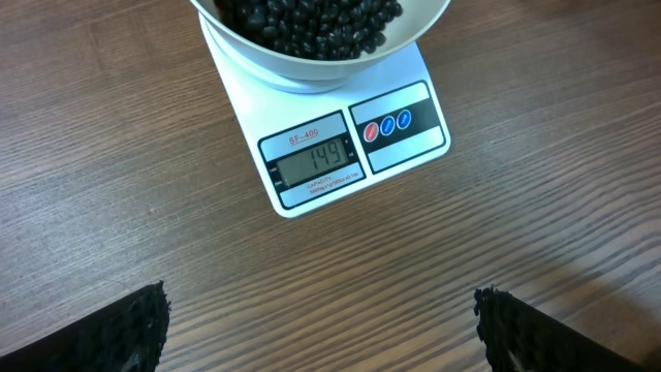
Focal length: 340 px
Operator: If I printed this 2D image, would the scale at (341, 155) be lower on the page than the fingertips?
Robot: No.
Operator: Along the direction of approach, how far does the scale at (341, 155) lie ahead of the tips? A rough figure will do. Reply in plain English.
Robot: The remaining forward travel before the fingers are even with the scale at (341, 155) is 0.17 m.
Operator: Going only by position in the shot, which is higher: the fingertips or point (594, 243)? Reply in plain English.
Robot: Point (594, 243) is higher in the shot.
